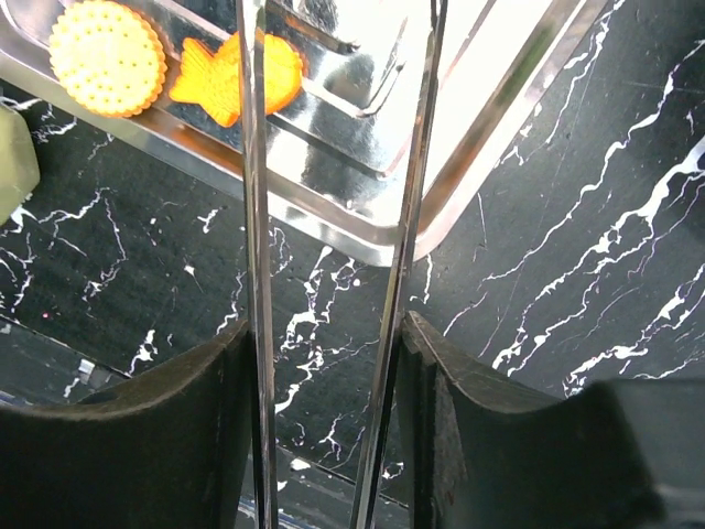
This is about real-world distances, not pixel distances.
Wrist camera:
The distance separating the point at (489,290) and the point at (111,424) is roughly 23.7 centimetres.
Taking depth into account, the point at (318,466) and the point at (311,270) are 16.7 centimetres apart.
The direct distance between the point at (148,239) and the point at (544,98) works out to 22.5 centimetres.
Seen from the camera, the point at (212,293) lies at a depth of 26.2 centimetres.
